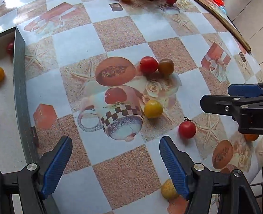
**Question:** I'd like the distance from the camera to the stem at 188,119.
[a] 172 mm [b] 281 mm [c] 105 mm
**Answer:** a

**Question:** The spot at pixel 196,141 and the spot at pixel 104,184: which one is nearer to the camera?
[a] the spot at pixel 104,184 [b] the spot at pixel 196,141
**Answer:** a

**Question:** How far does the spot at pixel 8,64 lie from the point of view of this shot?
[a] 647 mm [b] 309 mm [c] 148 mm
**Answer:** c

**Question:** Does the spot at pixel 186,27 appear closer to the camera than the spot at pixel 98,143 in this picture?
[a] Yes [b] No
**Answer:** b

**Question:** How far back from the lens is the spot at pixel 33,51?
[a] 353 mm [b] 164 mm
**Answer:** b

